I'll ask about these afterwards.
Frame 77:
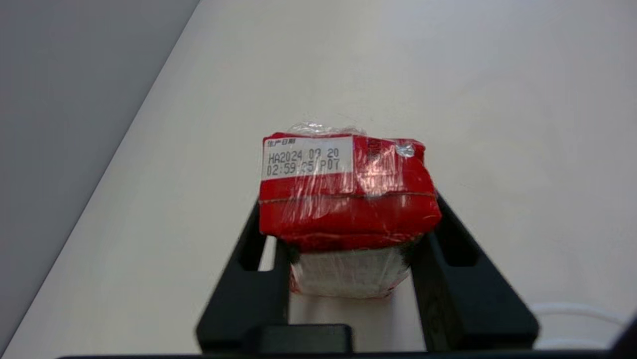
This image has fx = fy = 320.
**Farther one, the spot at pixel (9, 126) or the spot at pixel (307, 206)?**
The spot at pixel (9, 126)

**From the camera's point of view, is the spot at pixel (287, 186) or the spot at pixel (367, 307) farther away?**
The spot at pixel (367, 307)

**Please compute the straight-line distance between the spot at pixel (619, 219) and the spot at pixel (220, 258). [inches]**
8.3 inches

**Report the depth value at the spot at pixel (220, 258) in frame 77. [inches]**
6.7 inches

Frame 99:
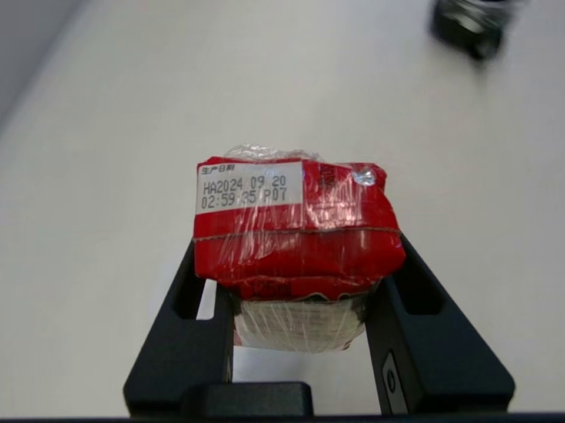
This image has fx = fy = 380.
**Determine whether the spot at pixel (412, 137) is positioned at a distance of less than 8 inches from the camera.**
No

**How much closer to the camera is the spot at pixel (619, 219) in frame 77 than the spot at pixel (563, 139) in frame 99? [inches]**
6.8 inches

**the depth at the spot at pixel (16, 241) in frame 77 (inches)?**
6.0 inches

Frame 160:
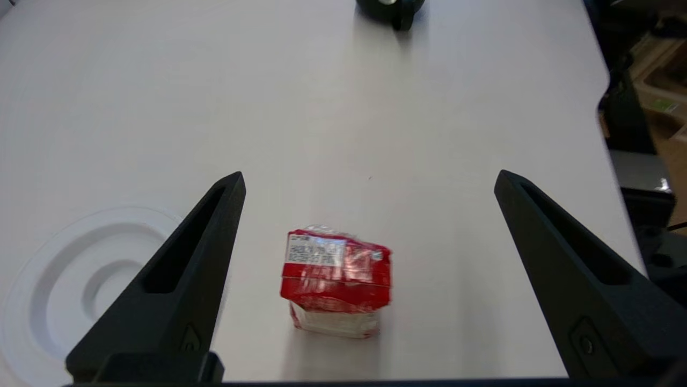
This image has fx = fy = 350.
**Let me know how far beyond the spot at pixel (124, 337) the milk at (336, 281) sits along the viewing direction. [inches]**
3.1 inches

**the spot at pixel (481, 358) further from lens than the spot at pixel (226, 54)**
No

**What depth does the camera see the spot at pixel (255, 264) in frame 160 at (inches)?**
9.2 inches

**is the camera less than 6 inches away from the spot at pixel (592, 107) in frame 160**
No

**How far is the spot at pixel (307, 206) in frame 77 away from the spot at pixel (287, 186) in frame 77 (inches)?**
0.3 inches

